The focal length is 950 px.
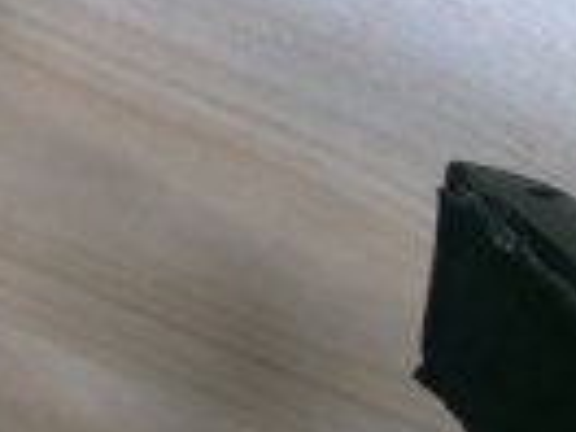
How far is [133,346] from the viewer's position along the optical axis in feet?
0.42

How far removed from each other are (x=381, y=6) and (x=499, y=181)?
44 mm

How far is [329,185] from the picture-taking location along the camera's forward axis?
0.13 meters

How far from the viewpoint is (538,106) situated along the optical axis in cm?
13.9

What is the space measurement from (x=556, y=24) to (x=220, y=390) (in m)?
0.07

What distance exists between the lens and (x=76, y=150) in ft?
0.41

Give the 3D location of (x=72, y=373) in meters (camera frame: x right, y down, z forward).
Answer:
(-0.029, 0.021, 0.126)

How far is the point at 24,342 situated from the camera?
12.4 centimetres

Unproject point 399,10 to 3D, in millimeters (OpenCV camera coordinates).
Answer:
(14, -28, 134)

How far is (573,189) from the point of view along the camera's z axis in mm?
140

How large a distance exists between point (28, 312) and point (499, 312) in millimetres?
63

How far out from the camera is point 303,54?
0.13m

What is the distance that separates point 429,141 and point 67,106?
50 millimetres

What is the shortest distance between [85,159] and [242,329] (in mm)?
31

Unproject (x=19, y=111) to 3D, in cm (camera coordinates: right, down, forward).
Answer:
(-3.6, -1.4, 12.3)

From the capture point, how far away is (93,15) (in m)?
0.12

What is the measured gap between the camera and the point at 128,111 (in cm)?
12.7
